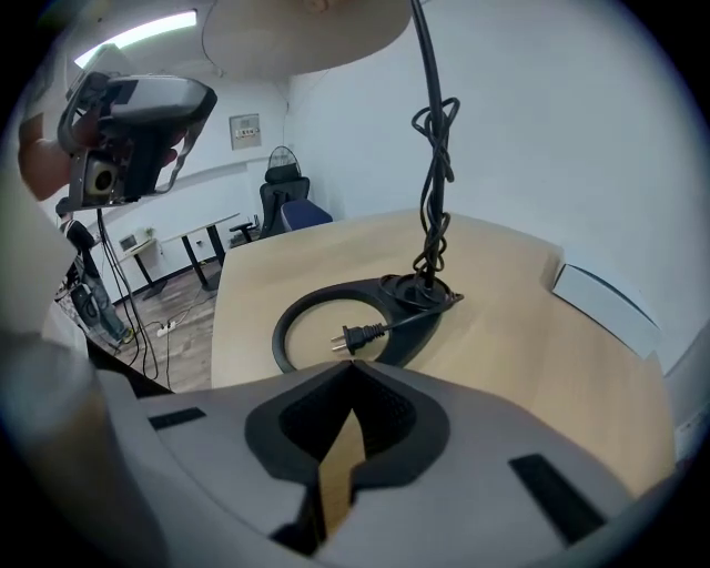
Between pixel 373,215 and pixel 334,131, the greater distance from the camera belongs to pixel 334,131.
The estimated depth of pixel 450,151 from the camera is 649 mm.
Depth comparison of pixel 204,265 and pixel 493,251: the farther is pixel 204,265.
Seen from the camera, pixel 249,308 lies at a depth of 226 mm.
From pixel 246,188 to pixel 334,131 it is 1811 mm.
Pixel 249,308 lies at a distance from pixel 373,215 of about 617 mm.
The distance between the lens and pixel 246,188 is 2222 mm.
